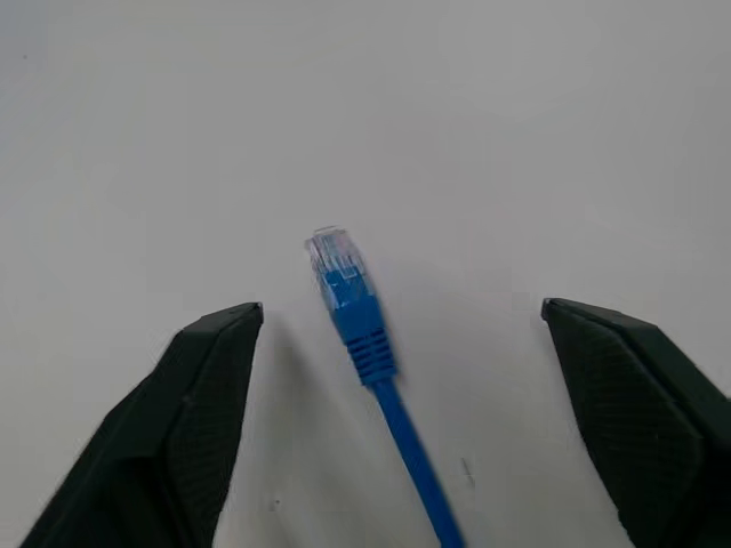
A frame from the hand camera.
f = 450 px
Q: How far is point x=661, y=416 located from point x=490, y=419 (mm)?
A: Somewhere around 46 millimetres.
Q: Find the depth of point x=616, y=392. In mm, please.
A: It's about 73 millimetres away.
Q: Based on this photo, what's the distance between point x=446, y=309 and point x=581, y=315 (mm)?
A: That's roughly 36 millimetres.
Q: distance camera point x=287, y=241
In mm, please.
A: Approximately 123 millimetres.
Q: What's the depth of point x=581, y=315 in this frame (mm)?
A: Approximately 88 millimetres.
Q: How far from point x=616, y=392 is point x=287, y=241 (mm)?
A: Roughly 84 millimetres.
